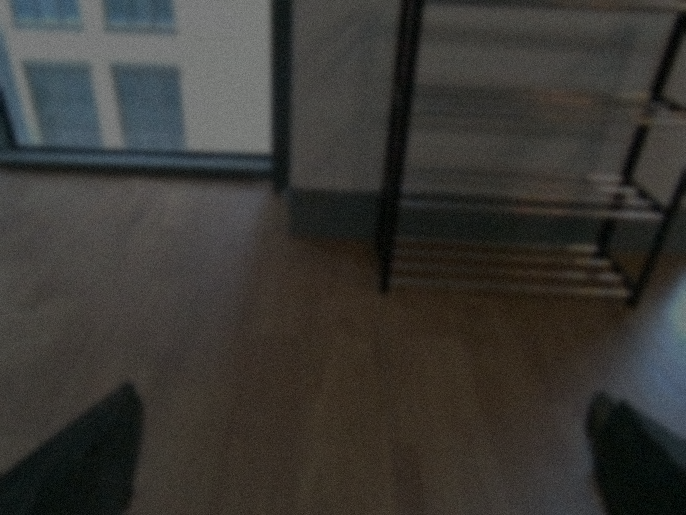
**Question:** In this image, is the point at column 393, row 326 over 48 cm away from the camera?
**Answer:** Yep

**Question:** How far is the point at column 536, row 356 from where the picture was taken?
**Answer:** About 89.2 cm

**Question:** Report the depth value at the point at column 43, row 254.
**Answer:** About 114.1 cm

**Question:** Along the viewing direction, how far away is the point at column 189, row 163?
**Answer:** About 155.1 cm

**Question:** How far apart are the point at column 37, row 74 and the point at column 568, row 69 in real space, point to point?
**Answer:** About 144.4 cm

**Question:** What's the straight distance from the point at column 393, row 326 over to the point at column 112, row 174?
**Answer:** About 102.2 cm

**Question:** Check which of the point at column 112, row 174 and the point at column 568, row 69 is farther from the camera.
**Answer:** The point at column 112, row 174

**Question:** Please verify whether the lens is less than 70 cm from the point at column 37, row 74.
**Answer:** Nope

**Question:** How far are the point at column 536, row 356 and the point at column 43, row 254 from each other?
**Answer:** About 100.4 cm

